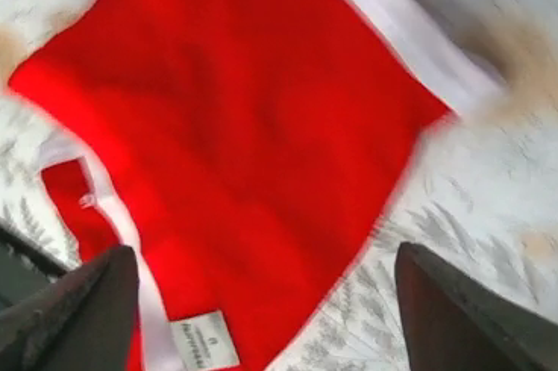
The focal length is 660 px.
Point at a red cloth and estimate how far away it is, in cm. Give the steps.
Location: (243, 103)
Edges: (59, 33), (352, 259)
Apparent span = sqrt((352 - 59)**2 + (259 - 33)**2) = 370 px
Actual span ~ 18.8 cm
Depth = focal length * actual span / apparent span = 660 * 18.8 / 370 = 33.5 cm
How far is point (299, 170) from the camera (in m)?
0.312
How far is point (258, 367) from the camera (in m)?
0.359
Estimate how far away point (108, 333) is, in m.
0.121
